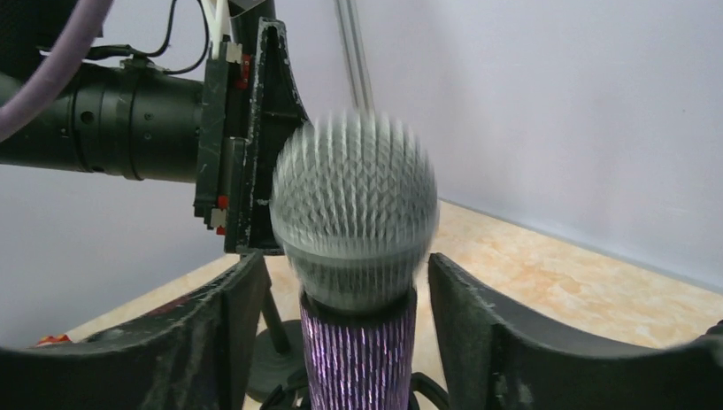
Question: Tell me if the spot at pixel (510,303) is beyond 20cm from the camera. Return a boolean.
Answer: false

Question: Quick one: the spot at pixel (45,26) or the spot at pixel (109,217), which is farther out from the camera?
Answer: spot at pixel (109,217)

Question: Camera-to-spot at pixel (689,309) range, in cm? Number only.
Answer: 40.5

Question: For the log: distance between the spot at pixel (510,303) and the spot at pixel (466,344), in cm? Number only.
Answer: 1.5

